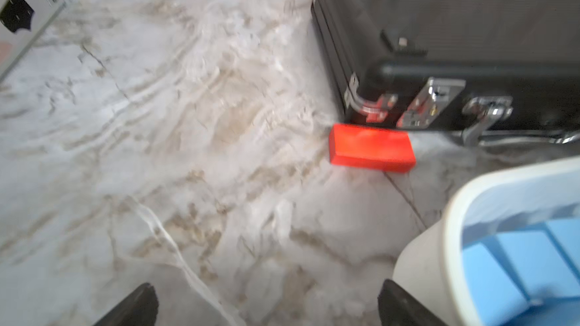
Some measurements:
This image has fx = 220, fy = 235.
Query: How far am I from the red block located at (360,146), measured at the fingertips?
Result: Measured from the fingertips, the red block located at (360,146) is 120 millimeters away.
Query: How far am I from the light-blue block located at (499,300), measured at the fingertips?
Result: Measured from the fingertips, the light-blue block located at (499,300) is 111 millimeters away.
